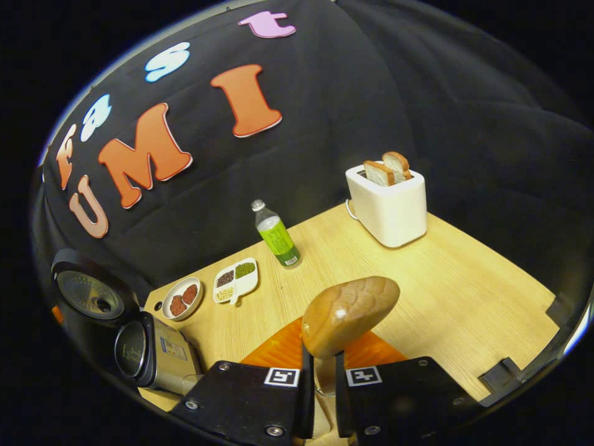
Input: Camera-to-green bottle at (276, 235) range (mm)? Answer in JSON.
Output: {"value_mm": 432}
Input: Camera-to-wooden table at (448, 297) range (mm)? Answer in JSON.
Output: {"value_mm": 230}
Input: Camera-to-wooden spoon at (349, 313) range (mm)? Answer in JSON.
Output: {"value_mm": 71}
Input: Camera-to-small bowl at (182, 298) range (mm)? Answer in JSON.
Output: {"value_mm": 526}
